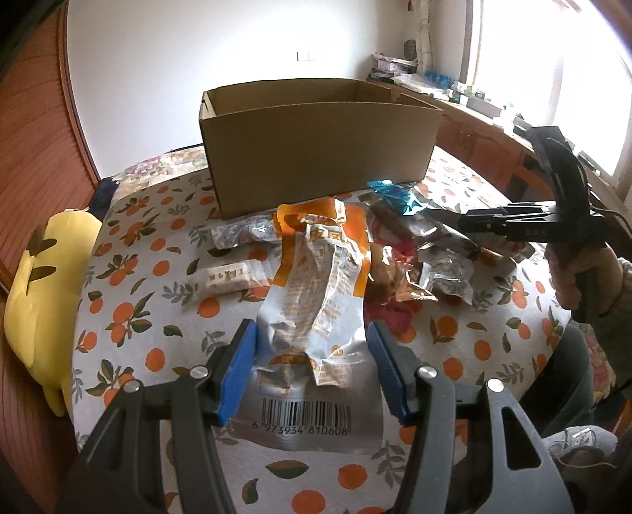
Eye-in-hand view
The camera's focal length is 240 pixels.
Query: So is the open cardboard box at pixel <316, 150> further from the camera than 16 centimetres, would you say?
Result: yep
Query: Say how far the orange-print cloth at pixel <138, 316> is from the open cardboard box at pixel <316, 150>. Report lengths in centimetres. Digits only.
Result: 24.5
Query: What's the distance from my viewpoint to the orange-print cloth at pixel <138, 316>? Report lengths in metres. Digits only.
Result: 0.178
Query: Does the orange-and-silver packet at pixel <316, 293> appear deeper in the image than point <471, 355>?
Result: nope
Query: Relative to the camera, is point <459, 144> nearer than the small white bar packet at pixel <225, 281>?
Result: nope
